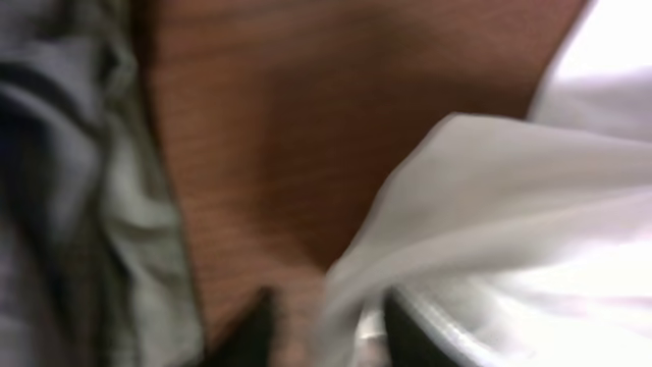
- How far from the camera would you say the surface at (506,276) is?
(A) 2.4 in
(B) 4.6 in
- B
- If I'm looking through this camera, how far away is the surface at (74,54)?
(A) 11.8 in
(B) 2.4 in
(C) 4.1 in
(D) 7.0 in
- C
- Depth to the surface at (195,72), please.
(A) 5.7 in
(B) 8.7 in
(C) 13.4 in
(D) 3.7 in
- A
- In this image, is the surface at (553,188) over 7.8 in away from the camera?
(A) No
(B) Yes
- A
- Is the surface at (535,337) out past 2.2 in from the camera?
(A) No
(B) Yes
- B
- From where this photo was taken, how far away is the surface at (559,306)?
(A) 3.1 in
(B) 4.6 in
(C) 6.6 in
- B
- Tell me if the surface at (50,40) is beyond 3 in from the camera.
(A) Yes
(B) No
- A
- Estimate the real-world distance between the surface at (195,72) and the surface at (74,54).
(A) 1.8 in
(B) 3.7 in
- A
